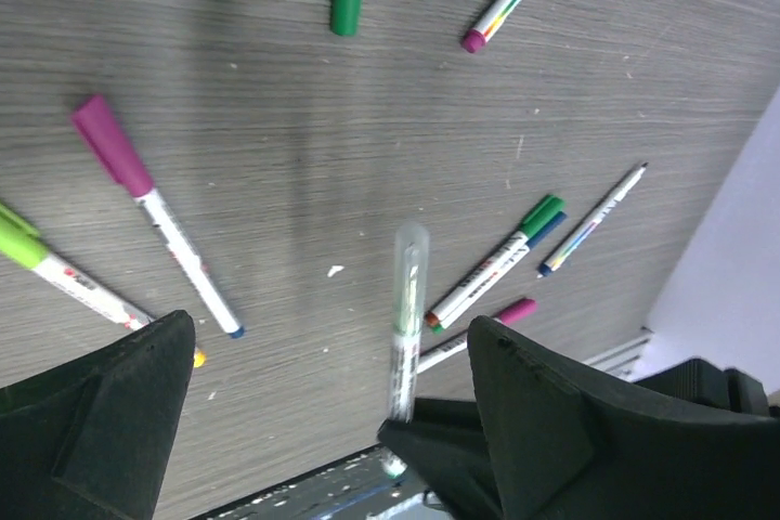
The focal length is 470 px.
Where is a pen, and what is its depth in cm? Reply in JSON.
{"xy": [596, 216], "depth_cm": 40.3}
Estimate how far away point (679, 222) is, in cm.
52.1
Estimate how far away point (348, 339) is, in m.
0.324
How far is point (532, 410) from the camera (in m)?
0.097
